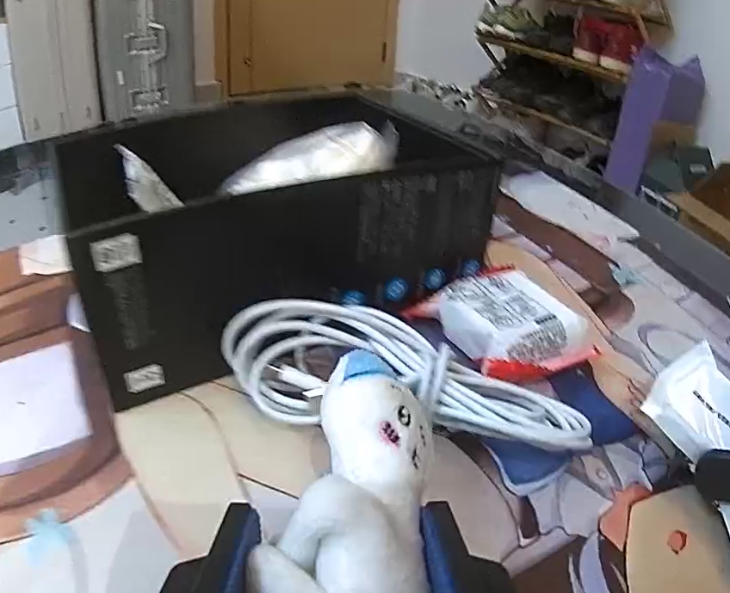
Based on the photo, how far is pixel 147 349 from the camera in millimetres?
172

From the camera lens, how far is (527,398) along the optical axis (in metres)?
0.181

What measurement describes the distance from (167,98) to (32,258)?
1.708 meters

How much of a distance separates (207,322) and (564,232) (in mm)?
258

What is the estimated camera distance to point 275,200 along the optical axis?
17.2 centimetres

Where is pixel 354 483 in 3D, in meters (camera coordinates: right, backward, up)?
(-0.002, -0.106, -0.039)

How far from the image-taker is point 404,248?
0.216 meters

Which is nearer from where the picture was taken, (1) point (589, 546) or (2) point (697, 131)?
(1) point (589, 546)

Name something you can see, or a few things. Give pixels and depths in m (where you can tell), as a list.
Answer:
- black box (258,256): 0.179 m
- white plush toy (353,566): 0.090 m
- printed desk mat (26,411): 0.173 m
- red-edged snack pack (516,321): 0.206 m
- coiled white cable (405,368)

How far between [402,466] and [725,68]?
1715 millimetres

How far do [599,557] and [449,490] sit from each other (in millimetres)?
56

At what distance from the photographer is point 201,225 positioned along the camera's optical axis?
0.161 meters

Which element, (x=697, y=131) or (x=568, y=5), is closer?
(x=697, y=131)

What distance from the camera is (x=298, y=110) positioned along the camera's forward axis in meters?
0.282

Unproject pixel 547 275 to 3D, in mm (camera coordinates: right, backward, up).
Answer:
(103, -289, 14)

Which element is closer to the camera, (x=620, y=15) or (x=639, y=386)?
(x=639, y=386)

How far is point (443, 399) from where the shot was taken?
16.4 cm

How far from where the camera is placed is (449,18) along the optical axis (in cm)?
221.2
